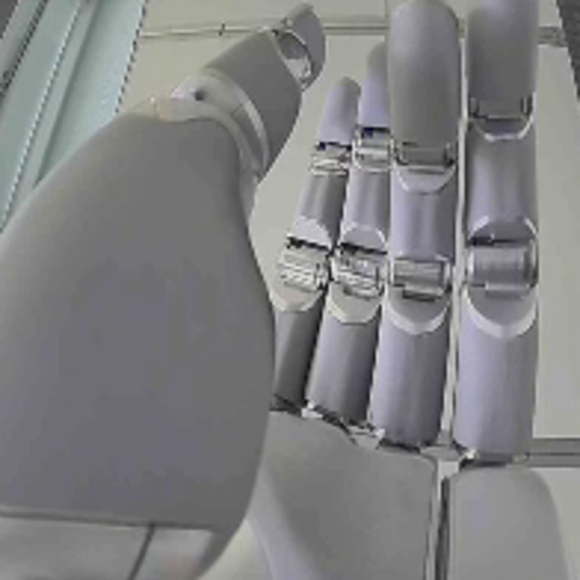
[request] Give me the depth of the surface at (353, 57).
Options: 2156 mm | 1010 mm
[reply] 1010 mm
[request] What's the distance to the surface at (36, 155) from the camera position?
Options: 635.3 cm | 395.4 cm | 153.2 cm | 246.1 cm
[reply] 153.2 cm
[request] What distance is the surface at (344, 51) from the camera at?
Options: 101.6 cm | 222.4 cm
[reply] 101.6 cm
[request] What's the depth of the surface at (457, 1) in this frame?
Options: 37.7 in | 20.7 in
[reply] 37.7 in
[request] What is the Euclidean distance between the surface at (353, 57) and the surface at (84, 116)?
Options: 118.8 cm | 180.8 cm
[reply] 118.8 cm
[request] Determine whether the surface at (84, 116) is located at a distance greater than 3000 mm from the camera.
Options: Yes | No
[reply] No
